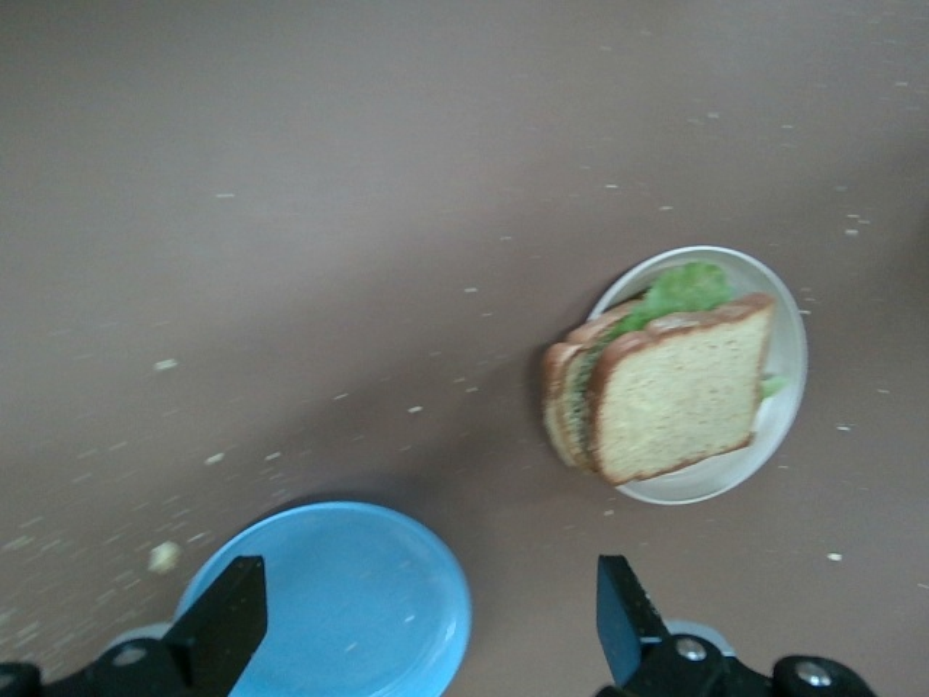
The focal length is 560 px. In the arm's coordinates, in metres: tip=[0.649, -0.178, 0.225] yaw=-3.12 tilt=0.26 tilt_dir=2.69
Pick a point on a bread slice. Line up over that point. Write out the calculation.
Bread slice: pixel (675, 385)
Spot straight below the gripper: (374, 378)
Offset right in the image: about 0.186 m
Offset up in the image: about -0.001 m
Image right, in the arm's axes = (cos(yaw), sin(yaw)) = (cos(-3.12), sin(-3.12)) = (-1.000, -0.022)
Image up, in the arm's axes = (-sin(yaw), cos(yaw)) = (0.022, -1.000)
Move = offset right * image right + offset up * image up = 0.186 * (-1.000, -0.022) + (-0.001) * (0.022, -1.000) = (-0.186, -0.003) m
Target = tip + move = (0.649, -0.178) + (-0.186, -0.003) = (0.463, -0.181) m
Length of the move = sqrt((-0.186)^2 + (-0.003)^2) = 0.186 m
Lined up before moving (within 0.02 m)? 0.186 >= 0.02, so no
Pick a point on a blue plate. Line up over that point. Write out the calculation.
Blue plate: pixel (369, 601)
Spot straight below the gripper: (374, 378)
Offset right in the image: about -0.014 m
Offset up in the image: about -0.165 m
Image right, in the arm's axes = (cos(yaw), sin(yaw)) = (cos(-3.12), sin(-3.12)) = (-1.000, -0.022)
Image up, in the arm's axes = (-sin(yaw), cos(yaw)) = (0.022, -1.000)
Move = offset right * image right + offset up * image up = -0.014 * (-1.000, -0.022) + (-0.165) * (0.022, -1.000) = (0.010, 0.165) m
Target = tip + move = (0.649, -0.178) + (0.010, 0.165) = (0.659, -0.013) m
Length of the move = sqrt(0.010^2 + 0.165^2) = 0.165 m
Lined up before moving (within 0.02 m)? 0.165 >= 0.02, so no
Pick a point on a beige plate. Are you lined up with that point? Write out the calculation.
Beige plate: pixel (704, 479)
Spot straight below the gripper: (374, 378)
Offset right in the image: about 0.256 m
Offset up in the image: about -0.100 m
Image right, in the arm's axes = (cos(yaw), sin(yaw)) = (cos(-3.12), sin(-3.12)) = (-1.000, -0.022)
Image up, in the arm's axes = (-sin(yaw), cos(yaw)) = (0.022, -1.000)
Move = offset right * image right + offset up * image up = 0.256 * (-1.000, -0.022) + (-0.100) * (0.022, -1.000) = (-0.258, 0.094) m
Target = tip + move = (0.649, -0.178) + (-0.258, 0.094) = (0.391, -0.084) m
Length of the move = sqrt((-0.258)^2 + 0.094^2) = 0.275 m
Lined up (within 0.02 m)? 0.275 >= 0.02, so no
